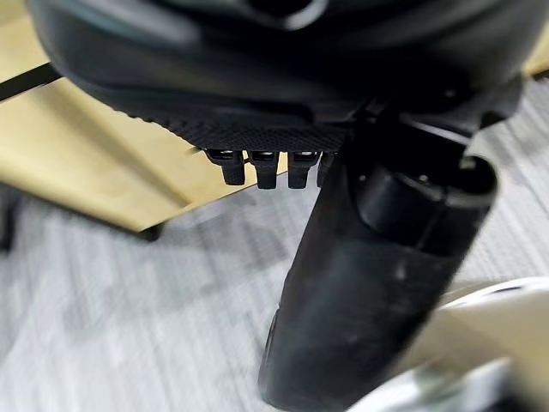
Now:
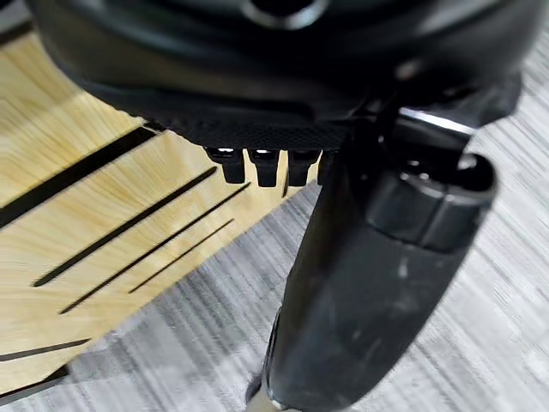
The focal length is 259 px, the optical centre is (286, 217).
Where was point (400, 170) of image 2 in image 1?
on the gripper
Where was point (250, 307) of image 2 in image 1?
hidden
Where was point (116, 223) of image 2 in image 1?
hidden
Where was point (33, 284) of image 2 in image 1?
hidden
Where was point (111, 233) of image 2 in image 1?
hidden
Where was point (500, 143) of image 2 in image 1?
out of view
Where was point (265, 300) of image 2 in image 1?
hidden
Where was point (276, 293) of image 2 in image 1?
hidden
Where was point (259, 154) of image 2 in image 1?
on the gripper
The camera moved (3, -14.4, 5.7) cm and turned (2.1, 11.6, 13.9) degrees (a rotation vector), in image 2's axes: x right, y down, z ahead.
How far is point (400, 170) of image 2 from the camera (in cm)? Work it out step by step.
In image 1: it moves with the camera, so can't triangulate
Estimated depth: about 4.6 cm
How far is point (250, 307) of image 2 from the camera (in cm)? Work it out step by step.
In image 1: hidden, so can't triangulate
Estimated depth: about 58.2 cm
